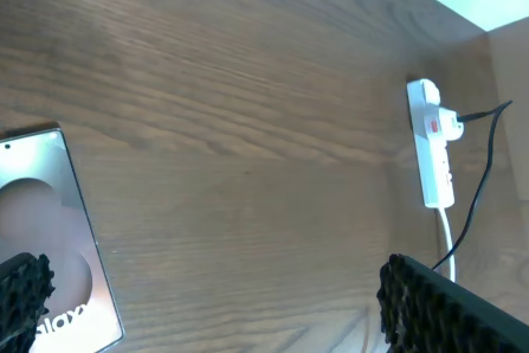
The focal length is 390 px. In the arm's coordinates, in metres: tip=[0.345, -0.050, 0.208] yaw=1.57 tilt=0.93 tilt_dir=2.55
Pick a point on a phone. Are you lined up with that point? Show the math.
Phone: pixel (24, 211)
Spot straight below the gripper: (26, 255)
Error right in the picture ≈ -0.007 m
Error up in the picture ≈ 0.028 m
Picture right, in the arm's axes = (cos(yaw), sin(yaw)) = (cos(1.57), sin(1.57)) = (0.001, 1.000)
Picture up, in the arm's axes = (-sin(yaw), cos(yaw)) = (-1.000, 0.001)
Move = error right × picture right + error up × picture up = -0.007 × (0.001, 1.000) + 0.028 × (-1.000, 0.001) = (-0.028, -0.007) m
New position = tip + move = (0.345, -0.050) + (-0.028, -0.007) = (0.317, -0.057) m
Length of the move = √((-0.028)² + (-0.007)²) = 0.029 m
Lined up (within 0.02 m)? 0.029 ≥ 0.02, so no
